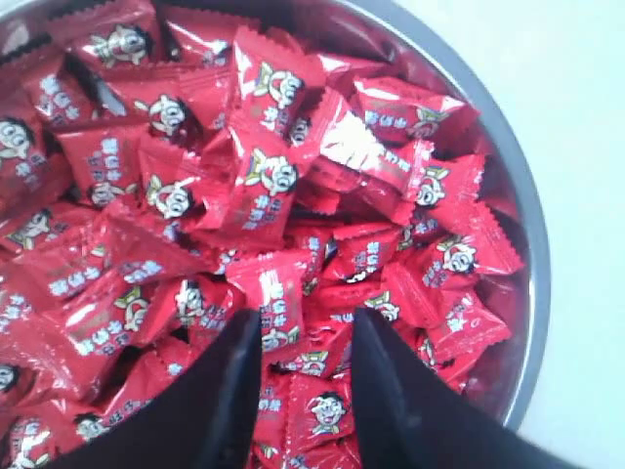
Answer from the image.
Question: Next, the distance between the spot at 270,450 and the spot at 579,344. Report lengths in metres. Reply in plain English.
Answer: Around 0.152 m.

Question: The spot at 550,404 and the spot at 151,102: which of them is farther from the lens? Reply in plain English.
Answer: I think the spot at 550,404.

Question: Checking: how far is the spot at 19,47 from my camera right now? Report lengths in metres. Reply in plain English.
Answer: Looks like 0.138 m.

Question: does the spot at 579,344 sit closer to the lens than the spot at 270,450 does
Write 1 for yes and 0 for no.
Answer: 0

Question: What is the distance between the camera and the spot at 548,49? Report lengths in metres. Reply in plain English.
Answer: Depth: 0.199 m.

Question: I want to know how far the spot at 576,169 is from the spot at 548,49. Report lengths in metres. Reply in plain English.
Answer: Looks like 0.053 m.

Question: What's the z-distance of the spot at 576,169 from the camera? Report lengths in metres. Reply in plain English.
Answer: It's 0.212 m away.

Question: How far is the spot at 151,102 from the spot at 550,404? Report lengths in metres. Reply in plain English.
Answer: It comes to 0.223 m.

